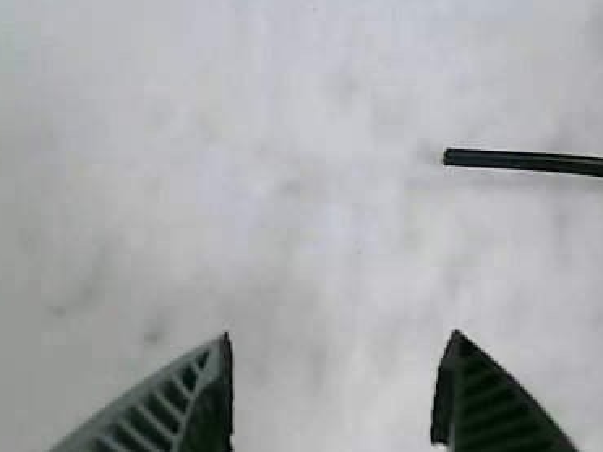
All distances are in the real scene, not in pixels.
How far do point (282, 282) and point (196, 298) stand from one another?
0.068 feet

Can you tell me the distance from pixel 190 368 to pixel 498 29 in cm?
11.6

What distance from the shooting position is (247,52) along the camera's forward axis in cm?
18.7

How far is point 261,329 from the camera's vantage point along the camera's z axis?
16.9cm

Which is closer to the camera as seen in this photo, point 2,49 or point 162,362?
point 162,362

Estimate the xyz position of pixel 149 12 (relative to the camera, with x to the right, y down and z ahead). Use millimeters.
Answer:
(-40, -57, 193)

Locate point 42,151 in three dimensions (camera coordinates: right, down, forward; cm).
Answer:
(-6.6, -1.9, 18.6)

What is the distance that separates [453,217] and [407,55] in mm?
42

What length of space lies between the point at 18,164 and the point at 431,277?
0.350 feet

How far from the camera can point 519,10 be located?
0.183 metres

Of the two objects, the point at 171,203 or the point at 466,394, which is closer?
the point at 466,394

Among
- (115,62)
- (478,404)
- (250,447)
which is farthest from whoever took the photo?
(115,62)

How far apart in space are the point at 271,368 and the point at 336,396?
0.051 feet

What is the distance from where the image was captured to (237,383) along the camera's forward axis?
166mm

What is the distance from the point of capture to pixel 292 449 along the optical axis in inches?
6.35

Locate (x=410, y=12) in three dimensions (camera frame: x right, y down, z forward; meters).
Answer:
(0.027, -0.053, 0.185)

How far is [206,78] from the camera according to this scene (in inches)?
7.34

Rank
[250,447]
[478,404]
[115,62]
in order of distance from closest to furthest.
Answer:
[478,404], [250,447], [115,62]

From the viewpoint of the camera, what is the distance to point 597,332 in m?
0.163

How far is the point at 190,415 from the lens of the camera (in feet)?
0.344

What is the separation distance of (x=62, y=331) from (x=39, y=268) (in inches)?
0.67

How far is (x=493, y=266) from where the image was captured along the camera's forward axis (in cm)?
16.8

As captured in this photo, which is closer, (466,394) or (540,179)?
(466,394)
